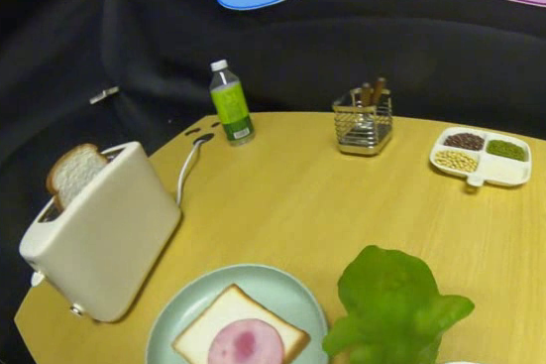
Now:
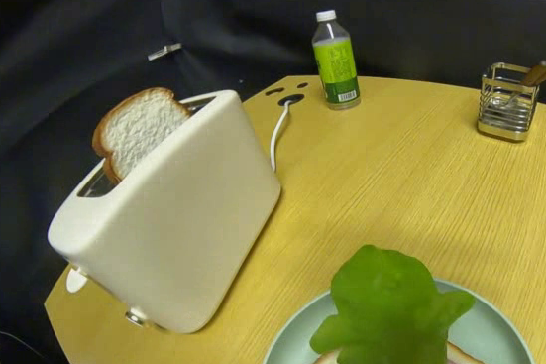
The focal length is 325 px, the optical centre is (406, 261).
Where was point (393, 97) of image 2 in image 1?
[279, 129]
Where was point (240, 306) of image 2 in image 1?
[148, 302]
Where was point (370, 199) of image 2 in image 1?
[241, 216]
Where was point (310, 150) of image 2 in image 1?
[207, 181]
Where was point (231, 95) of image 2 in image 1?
[135, 146]
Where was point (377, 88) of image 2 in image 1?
[267, 122]
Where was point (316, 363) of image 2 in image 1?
[181, 329]
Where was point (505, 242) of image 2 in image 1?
[335, 238]
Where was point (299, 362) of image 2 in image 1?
[176, 333]
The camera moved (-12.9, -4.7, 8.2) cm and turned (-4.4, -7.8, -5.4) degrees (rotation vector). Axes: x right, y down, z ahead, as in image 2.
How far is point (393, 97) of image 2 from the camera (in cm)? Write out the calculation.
In image 1: (279, 129)
Lens distortion: too large to triangulate
Depth by eye: about 54.3 cm
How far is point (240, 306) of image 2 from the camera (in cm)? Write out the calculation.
In image 1: (148, 302)
Lens distortion: too large to triangulate
Depth by eye: about 28.6 cm
